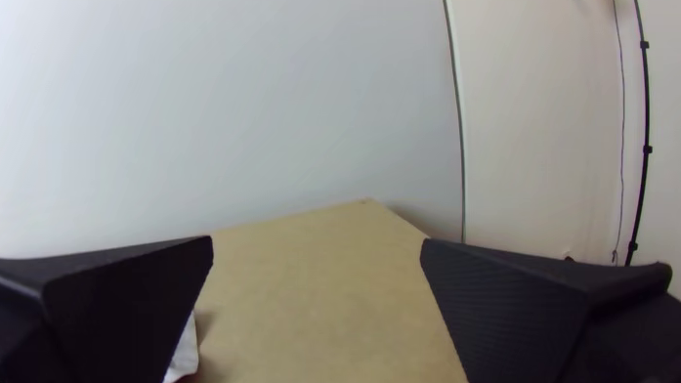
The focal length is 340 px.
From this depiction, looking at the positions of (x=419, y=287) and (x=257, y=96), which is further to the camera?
(x=257, y=96)

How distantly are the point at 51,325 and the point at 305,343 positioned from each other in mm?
257

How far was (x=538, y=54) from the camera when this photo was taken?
75.9 centimetres

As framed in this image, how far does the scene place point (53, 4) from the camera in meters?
0.365

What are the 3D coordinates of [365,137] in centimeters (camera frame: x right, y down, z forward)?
(4.9, -10.3, 63.4)

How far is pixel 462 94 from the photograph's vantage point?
27.07 inches

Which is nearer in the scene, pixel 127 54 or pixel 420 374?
pixel 420 374

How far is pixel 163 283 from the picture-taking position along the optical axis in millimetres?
75

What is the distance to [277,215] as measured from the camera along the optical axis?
0.611m

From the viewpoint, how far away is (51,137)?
43.1cm

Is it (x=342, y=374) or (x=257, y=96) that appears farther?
(x=257, y=96)

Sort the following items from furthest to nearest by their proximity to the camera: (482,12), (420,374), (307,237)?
(482,12), (307,237), (420,374)

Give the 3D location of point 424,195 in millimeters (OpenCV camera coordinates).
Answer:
(182, 11, 713)

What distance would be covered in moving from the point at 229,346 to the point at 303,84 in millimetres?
450

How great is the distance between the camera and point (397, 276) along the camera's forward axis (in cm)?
35.7

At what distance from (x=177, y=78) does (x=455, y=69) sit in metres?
0.563

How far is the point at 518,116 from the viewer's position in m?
0.764

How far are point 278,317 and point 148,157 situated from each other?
37.9cm

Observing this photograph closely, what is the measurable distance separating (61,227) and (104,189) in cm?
13.3

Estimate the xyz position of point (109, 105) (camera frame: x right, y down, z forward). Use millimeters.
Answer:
(-393, -141, 462)

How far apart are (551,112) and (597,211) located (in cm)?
54.3

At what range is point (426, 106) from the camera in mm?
665

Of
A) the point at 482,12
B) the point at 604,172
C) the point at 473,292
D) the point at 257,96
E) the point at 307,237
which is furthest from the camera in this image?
the point at 604,172
